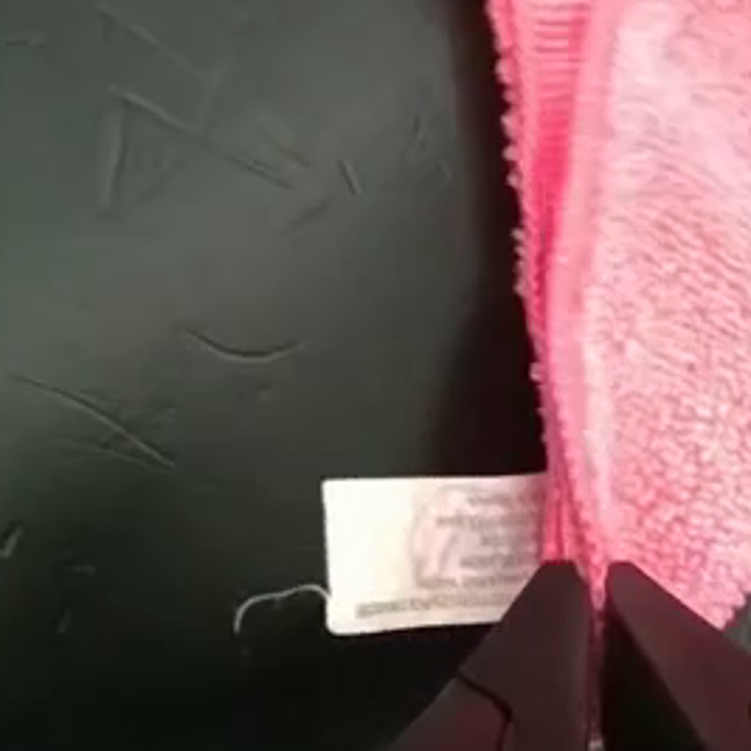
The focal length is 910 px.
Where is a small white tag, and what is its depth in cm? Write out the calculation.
Location: (428, 535)
Endpoints: (328, 557), (539, 553)
Size in pixels = √((539 - 328)² + (557 - 553)²) = 211 px
Actual size ≈ 2.8 cm
Distance = focal length · actual size / size in pixels = 910 · 2.8 / 211 = 12.1 cm
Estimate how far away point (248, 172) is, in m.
0.118
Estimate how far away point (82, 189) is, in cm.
10.9
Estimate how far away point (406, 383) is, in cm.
12.4
